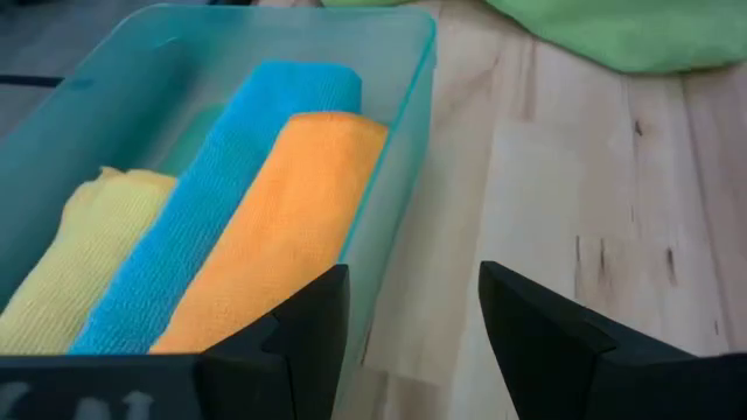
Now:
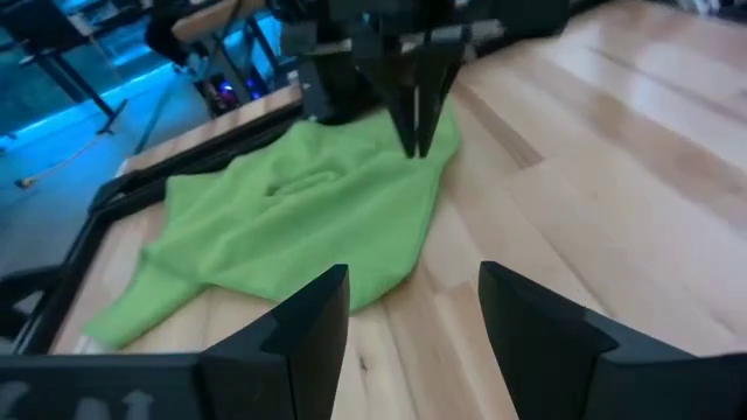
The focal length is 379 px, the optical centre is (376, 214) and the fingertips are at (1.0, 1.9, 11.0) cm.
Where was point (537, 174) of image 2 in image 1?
out of view
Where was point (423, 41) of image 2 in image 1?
out of view
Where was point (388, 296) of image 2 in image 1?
[691, 76]
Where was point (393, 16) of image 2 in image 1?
out of view
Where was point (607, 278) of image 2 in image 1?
out of view
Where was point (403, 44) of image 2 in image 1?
out of view
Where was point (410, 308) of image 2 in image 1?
[723, 97]
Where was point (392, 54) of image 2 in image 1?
out of view
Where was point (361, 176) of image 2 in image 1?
out of view
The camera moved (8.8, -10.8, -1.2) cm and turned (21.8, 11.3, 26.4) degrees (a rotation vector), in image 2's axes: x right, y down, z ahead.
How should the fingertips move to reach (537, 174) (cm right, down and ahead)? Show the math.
In image 1: out of view, so can't triangulate
Depth by eye ≈ 30.5 cm
Right of the camera = (x − centre x) × depth / focal length = (537 − 376) × 30.5 / 379 = 13.0 cm
Down from the camera = (y − centre y) × depth / focal length = (174 − 214) × 30.5 / 379 = -3.2 cm
From the fingertips = (right, down, depth) − fingertips = (13.0, -3.2, 30.5) − (1.0, 1.9, 11.0) = (12.0, -5.1, 19.5) cm
Would closing now pinch that exact spot? no
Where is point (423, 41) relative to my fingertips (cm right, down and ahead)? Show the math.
In image 1: out of view, so can't triangulate
Depth by eye ≈ 25.0 cm
Right of the camera = (x − centre x) × depth / focal length = (423 − 376) × 25.0 / 379 = 3.1 cm
Down from the camera = (y − centre y) × depth / focal length = (41 − 214) × 25.0 / 379 = -11.4 cm
From the fingertips = (right, down, depth) − fingertips = (3.1, -11.4, 25.0) − (1.0, 1.9, 11.0) = (2.1, -13.3, 14.0) cm
Would closing now pinch that exact spot? no
